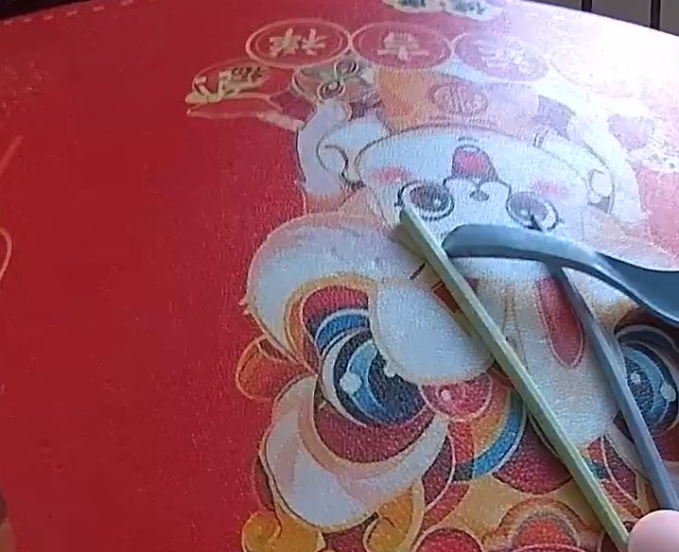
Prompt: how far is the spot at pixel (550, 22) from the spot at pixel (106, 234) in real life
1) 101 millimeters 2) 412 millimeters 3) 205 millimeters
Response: 2)

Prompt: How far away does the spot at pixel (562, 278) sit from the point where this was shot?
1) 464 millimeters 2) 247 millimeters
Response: 2)

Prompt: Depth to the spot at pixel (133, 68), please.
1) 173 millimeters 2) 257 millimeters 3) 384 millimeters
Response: 3)

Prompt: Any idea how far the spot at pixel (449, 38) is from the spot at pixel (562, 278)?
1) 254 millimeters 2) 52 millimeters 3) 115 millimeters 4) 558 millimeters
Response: 1)

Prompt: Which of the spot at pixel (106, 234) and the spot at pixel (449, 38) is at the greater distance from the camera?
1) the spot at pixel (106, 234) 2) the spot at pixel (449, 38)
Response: 2)

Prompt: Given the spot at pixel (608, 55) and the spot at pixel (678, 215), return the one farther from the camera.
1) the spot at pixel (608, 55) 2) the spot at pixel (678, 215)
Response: 1)

